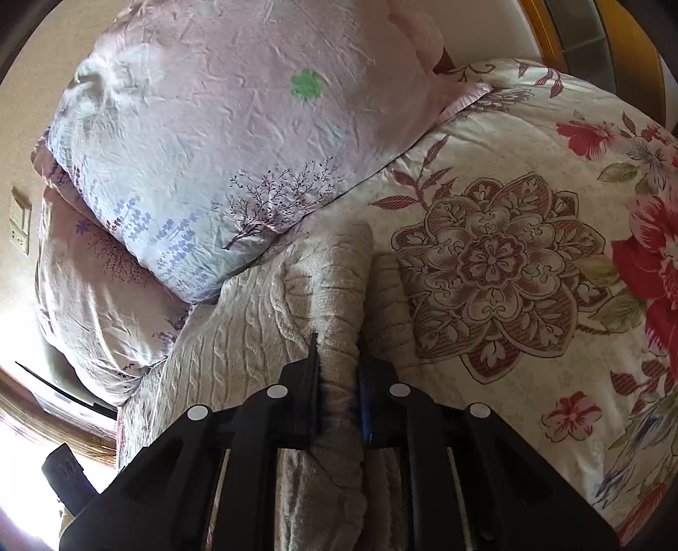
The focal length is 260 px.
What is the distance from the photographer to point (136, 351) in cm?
30.2

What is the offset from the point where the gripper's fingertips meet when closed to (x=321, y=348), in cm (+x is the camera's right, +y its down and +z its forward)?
(-0.8, -0.6, -2.4)

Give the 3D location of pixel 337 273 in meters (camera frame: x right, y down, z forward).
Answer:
(-0.001, -0.001, 0.124)

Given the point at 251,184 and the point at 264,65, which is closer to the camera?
the point at 264,65

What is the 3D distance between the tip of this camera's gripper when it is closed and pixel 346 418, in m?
0.045

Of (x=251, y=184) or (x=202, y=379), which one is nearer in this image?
(x=202, y=379)

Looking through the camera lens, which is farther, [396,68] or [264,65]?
[396,68]

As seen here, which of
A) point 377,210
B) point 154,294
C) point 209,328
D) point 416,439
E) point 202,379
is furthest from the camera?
point 154,294

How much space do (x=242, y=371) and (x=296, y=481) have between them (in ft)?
0.288

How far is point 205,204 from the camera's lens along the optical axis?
20.2 centimetres

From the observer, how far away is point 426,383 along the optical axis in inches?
4.61

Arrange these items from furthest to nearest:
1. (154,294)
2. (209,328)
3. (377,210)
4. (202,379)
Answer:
1. (154,294)
2. (377,210)
3. (209,328)
4. (202,379)

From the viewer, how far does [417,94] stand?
0.618 feet

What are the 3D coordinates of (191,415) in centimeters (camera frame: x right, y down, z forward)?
(-4.6, 4.4, 6.4)

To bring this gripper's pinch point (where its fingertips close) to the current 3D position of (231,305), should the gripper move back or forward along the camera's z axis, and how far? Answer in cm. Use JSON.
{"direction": "forward", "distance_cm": 5.4}

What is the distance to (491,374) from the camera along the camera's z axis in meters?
0.101

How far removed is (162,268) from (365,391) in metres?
0.290

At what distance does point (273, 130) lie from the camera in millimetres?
165

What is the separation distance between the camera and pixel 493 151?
159mm

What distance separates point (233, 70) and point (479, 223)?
0.636 ft

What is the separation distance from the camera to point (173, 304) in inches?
12.64

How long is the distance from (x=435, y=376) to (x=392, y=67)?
0.219 meters

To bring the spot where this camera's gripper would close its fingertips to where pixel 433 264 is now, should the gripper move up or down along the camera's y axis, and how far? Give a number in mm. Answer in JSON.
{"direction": "up", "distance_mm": 43}

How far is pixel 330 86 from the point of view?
0.149m

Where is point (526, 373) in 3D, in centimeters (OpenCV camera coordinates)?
(8.5, 4.5, 9.0)

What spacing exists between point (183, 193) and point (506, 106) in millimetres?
309

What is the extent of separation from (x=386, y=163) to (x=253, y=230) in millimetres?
143
